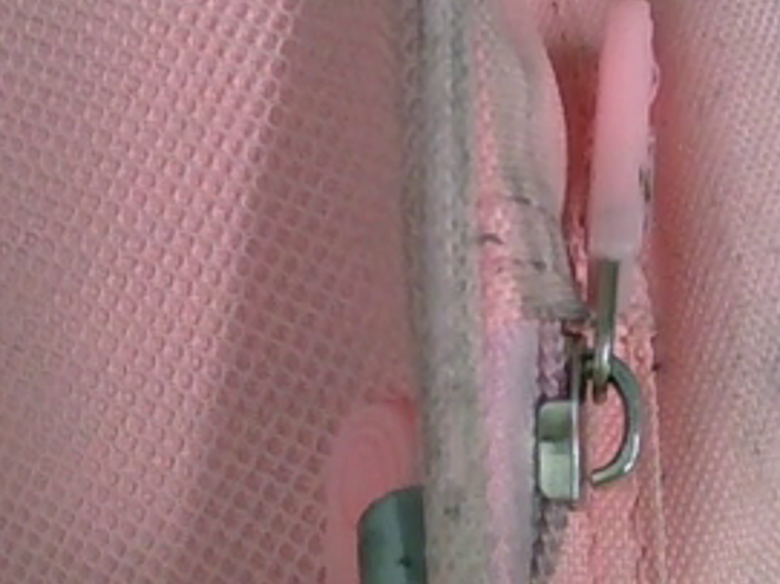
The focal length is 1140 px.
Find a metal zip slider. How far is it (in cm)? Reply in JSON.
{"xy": [600, 375], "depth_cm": 9.6}
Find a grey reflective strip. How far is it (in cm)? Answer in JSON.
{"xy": [392, 553], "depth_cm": 8.1}
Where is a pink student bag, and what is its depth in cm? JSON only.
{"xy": [145, 130], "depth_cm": 11.2}
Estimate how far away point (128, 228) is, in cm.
11.3
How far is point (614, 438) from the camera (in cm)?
9.9
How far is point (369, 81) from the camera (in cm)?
10.1
